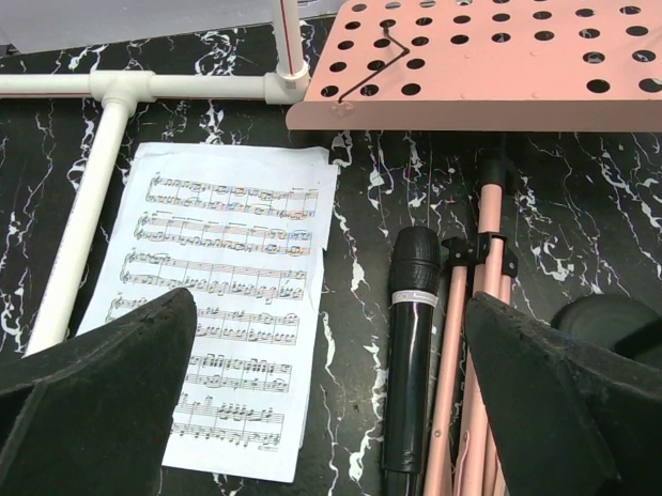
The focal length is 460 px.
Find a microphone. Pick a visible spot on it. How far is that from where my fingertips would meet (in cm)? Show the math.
Where the fingertips would meet: at (329, 299), depth ≈ 14.9 cm
Microphone: at (413, 265), depth ≈ 39.4 cm
Ahead = object depth − fingertip depth = 39.4 − 14.9 = 24.5 cm
Right of the fingertips ≈ 6.7 cm
Down from the fingertips ≈ 0.1 cm
Distance = √(ahead² + right² + down²) = √(24.5² + 6.7² + 0.1²) = 25.4 cm
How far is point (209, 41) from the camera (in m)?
0.572
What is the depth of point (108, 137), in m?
0.477
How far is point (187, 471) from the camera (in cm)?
36.2
